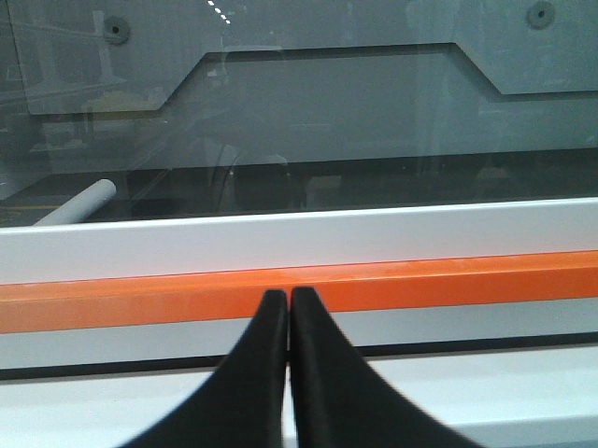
Point (219, 118) appears at a camera distance of 38.4 inches.
Of the two, point (572, 356) and point (323, 385), the one nearest the camera is point (323, 385).
The camera sees point (320, 218) at a depth of 11.4 inches.
The picture puts point (434, 40) at a depth of 36.8 inches.
Relative to the camera, point (345, 381) sits at a depth of 2.9 inches.
The camera sees point (467, 116) at a depth of 39.1 inches.
